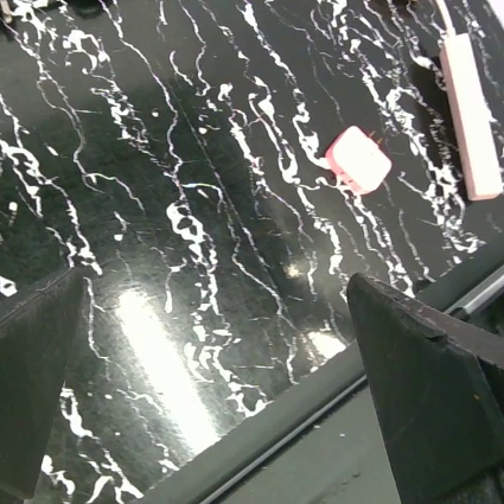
1. If an object at the centre and the pink boxy block @ (356, 159) were listed from left to right, would the pink boxy block @ (356, 159) be listed before or after the centre object?
A: before B: after
B
2. Which side of the photo is the pink boxy block @ (356, 159) not on, left or right?
A: right B: left
B
